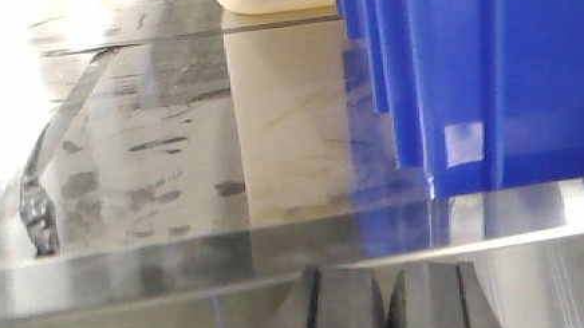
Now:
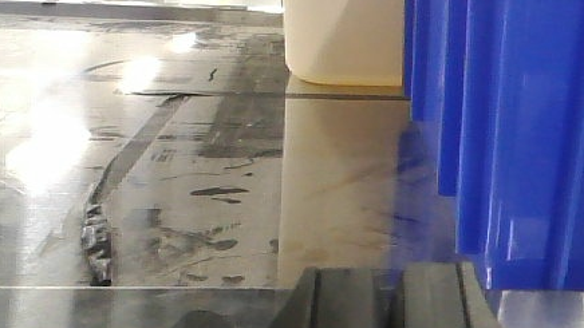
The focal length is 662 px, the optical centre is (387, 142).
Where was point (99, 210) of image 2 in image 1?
[37, 181]
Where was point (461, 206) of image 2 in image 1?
[396, 122]
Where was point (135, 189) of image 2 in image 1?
[72, 154]
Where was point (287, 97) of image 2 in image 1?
[220, 33]
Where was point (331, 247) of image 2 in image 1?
[277, 181]
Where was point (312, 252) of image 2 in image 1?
[258, 189]
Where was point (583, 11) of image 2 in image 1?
out of view
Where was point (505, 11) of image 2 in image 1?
out of view
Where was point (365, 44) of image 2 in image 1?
out of view
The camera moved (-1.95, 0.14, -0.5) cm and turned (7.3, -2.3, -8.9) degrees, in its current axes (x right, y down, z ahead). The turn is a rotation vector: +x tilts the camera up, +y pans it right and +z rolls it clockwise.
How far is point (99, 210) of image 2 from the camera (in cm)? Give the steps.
Same point in image 1: (37, 181)
Lens distortion: small
With the camera's turn undone = (37, 181) rotated by (-7.3, 2.3, 8.9) degrees = (59, 212)
Disparity in x = 59 - 99 = -40 px
Pixels from centre = 59 - 387 = -328 px
Depth = (focal length * move right - pixels from centre * move ahead) / disparity = (662 * (-1.95) - (-328) * (-0.5)) / (-40) = (-1290.9 - 164) / (-40) = -1454.9 / (-40) = 36.4 cm
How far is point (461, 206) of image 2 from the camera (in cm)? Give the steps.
Same point in image 1: (396, 122)
Lens distortion: small
With the camera's turn undone = (396, 122) rotated by (-7.3, 2.3, 8.9) degrees = (419, 210)
Disparity in x = 419 - 461 = -42 px
Pixels from centre = 419 - 387 = 32 px
Depth = (focal length * move right - pixels from centre * move ahead) / disparity = (662 * (-1.95) - 32 * (-0.5)) / (-42) = (-1290.9 - (-16)) / (-42) = -1274.9 / (-42) = 30.4 cm
